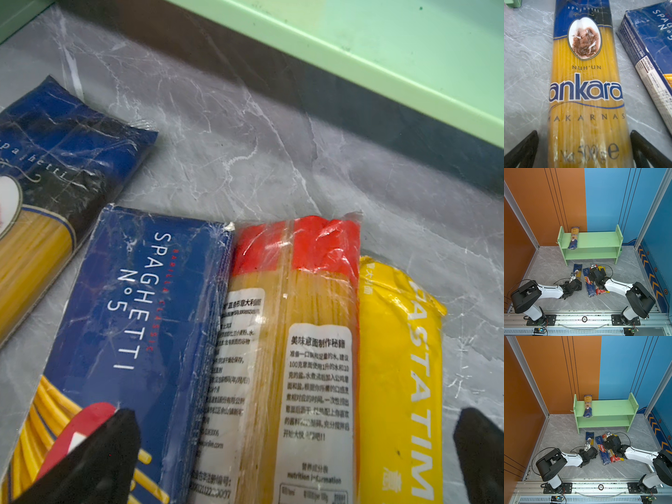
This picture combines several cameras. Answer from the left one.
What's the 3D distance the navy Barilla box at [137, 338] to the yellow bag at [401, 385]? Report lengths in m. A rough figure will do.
About 0.14m apart.
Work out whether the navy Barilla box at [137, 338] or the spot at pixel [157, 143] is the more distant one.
The spot at pixel [157, 143] is more distant.
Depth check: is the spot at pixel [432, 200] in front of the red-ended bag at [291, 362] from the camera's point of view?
no
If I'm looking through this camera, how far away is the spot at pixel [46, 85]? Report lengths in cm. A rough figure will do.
Around 23cm.
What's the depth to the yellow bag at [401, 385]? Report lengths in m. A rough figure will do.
Depth: 0.16m.
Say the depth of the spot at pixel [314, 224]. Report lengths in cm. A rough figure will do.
Somewhere near 19cm.
